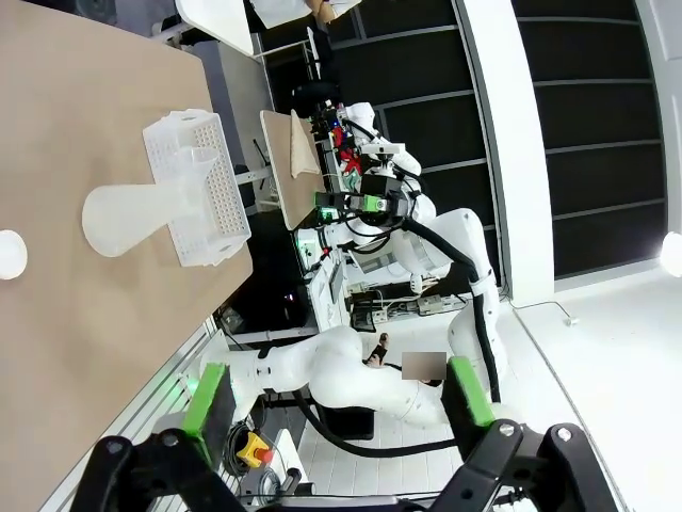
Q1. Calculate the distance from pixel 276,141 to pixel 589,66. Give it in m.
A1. Straight line: 4.618 meters.

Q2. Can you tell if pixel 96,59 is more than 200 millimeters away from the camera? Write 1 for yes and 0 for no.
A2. 1

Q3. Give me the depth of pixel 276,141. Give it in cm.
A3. Somewhere near 188.1 centimeters.

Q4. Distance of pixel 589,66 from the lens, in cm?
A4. The depth is 389.1 centimeters.

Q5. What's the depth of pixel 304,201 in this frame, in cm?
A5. About 224.7 centimeters.

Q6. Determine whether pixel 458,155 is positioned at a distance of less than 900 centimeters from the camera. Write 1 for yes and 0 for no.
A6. 1

